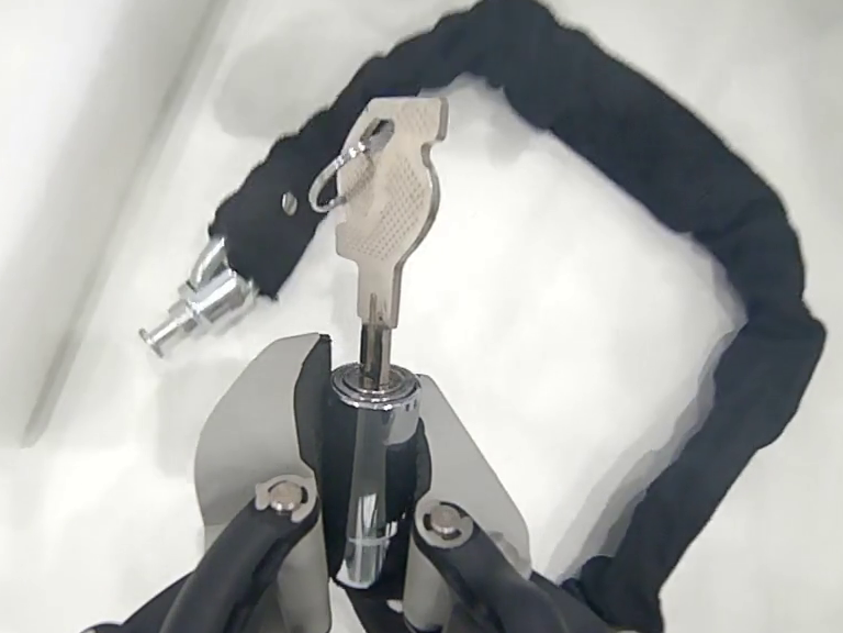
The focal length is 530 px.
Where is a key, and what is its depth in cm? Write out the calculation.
Location: (390, 195)
Edges: (370, 386), (397, 98)
Size in pixels = √((397 - 370)² + (386 - 98)²) = 289 px
Real size ≈ 5.2 cm
Distance = focal length × real size / size in pixels = 530 × 5.2 / 289 = 9.5 cm
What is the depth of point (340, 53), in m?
0.190
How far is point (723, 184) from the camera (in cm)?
19.5
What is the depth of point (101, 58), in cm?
13.4
